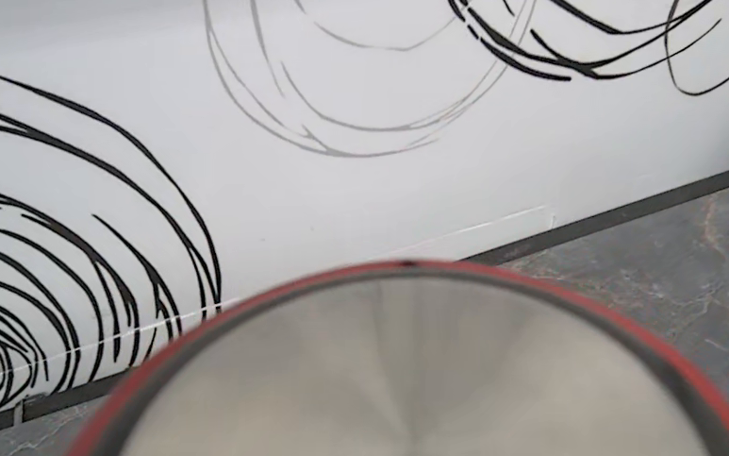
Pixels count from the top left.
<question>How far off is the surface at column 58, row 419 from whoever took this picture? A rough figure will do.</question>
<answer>Approximately 36 cm</answer>
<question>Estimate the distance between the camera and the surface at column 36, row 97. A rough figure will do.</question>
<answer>Approximately 32 cm</answer>
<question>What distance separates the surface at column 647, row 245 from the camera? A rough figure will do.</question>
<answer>Approximately 45 cm</answer>
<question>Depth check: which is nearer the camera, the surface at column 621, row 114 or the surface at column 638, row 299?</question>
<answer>The surface at column 638, row 299</answer>
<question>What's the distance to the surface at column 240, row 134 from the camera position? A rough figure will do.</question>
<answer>Approximately 37 cm</answer>
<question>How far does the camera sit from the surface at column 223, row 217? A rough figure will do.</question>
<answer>Approximately 39 cm</answer>
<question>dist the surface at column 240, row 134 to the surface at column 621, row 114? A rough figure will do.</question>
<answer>Approximately 29 cm</answer>
